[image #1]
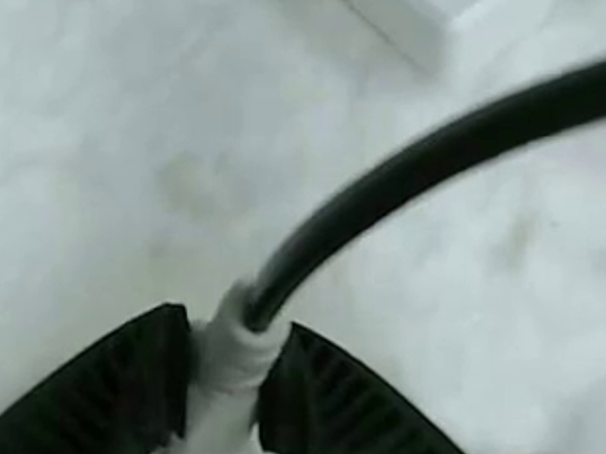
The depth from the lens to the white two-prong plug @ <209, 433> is 13 cm.
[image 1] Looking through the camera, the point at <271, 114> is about 19 cm away.
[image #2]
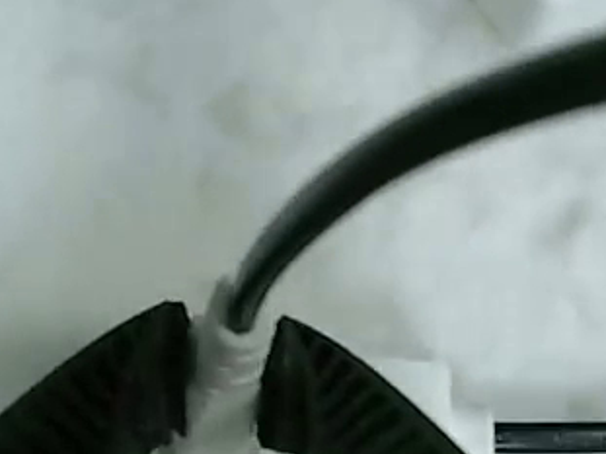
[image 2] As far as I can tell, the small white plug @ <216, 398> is 13 cm from the camera.
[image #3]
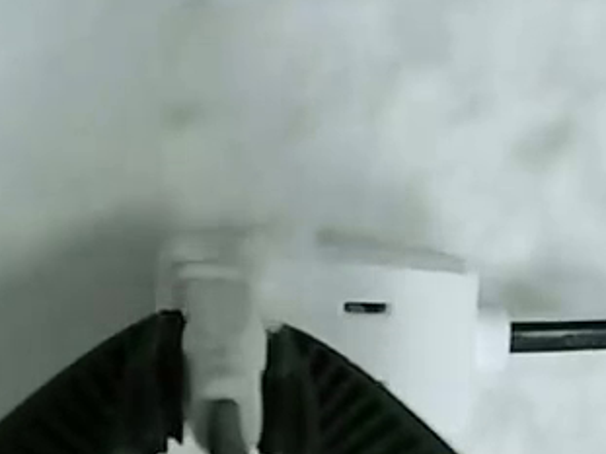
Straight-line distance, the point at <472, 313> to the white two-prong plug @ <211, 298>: 5 cm.
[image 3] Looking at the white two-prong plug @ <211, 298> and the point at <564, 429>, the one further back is the point at <564, 429>.
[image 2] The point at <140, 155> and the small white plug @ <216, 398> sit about 6 cm from each other.
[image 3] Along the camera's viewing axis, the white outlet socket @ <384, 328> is 15 cm out.
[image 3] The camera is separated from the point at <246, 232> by 15 cm.
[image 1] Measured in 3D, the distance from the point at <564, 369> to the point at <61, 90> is 12 cm.
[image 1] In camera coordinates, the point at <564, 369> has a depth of 16 cm.
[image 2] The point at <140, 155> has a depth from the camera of 16 cm.
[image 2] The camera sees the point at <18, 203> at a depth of 16 cm.
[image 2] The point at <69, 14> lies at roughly 17 cm from the camera.
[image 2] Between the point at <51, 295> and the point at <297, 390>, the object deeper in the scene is the point at <51, 295>.
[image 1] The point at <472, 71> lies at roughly 18 cm from the camera.
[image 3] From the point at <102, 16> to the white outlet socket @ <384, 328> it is 7 cm.
